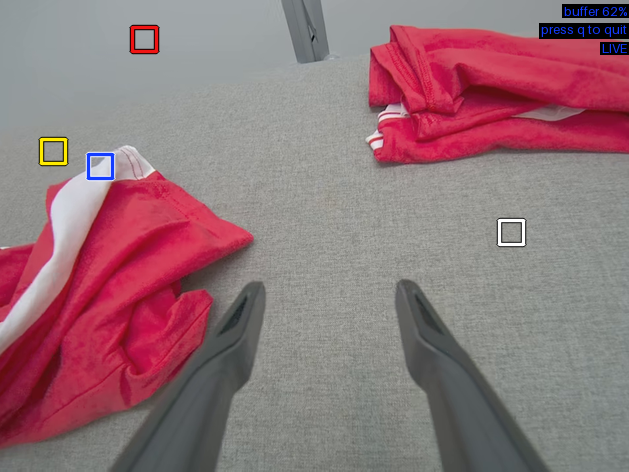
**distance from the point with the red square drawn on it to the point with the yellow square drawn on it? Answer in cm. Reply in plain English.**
38.7 cm

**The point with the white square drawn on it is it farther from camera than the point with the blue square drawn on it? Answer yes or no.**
no

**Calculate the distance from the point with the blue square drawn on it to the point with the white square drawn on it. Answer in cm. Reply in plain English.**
Estimated: 26.9 cm.

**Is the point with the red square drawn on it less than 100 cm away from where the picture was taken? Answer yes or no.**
yes

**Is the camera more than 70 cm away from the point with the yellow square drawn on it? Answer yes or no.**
no

